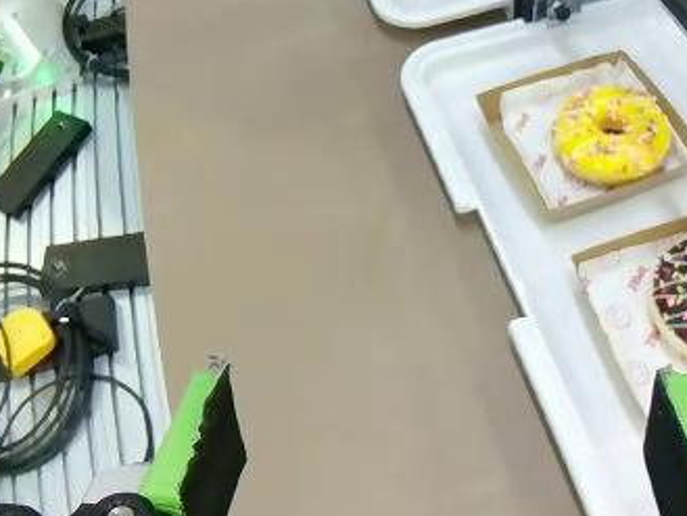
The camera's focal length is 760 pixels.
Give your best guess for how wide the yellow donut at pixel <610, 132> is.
9.4cm

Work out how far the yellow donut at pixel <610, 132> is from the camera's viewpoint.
59.3cm

